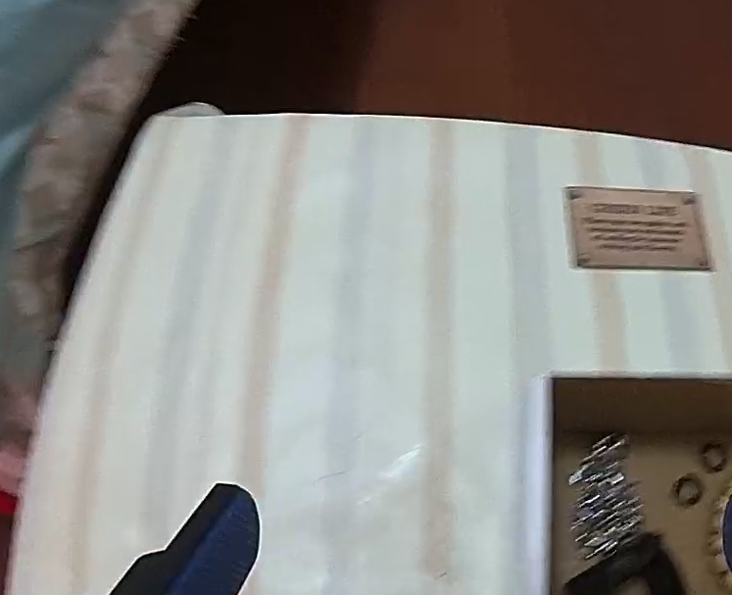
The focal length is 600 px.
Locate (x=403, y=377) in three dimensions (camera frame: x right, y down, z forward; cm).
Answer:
(1.6, 3.5, 26.2)

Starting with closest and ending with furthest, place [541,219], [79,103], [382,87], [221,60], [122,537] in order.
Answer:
[122,537], [541,219], [79,103], [382,87], [221,60]

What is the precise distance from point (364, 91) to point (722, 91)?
63.7 cm

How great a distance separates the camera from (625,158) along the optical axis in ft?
0.986

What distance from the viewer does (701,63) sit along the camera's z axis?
0.930m

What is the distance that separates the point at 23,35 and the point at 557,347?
13.62 inches

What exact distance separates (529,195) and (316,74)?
2.581 ft

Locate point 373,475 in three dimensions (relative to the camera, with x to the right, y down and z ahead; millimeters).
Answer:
(2, 74, 244)

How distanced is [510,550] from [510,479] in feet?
0.098

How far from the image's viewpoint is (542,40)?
977 mm

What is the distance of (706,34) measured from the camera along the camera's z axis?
964mm

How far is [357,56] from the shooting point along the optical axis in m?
0.998

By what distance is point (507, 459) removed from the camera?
0.239 meters

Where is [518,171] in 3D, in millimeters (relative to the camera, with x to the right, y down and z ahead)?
(79, -67, 304)

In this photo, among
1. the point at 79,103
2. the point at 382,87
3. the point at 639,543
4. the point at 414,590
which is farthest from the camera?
the point at 382,87

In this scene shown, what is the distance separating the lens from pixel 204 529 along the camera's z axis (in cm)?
9.3

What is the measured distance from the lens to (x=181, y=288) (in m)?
0.297

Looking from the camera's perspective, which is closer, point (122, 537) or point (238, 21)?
point (122, 537)

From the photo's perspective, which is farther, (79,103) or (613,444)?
(79,103)

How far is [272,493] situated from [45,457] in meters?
0.125

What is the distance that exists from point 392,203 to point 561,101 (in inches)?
28.56

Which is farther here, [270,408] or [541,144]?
[541,144]

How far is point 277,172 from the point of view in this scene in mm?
322
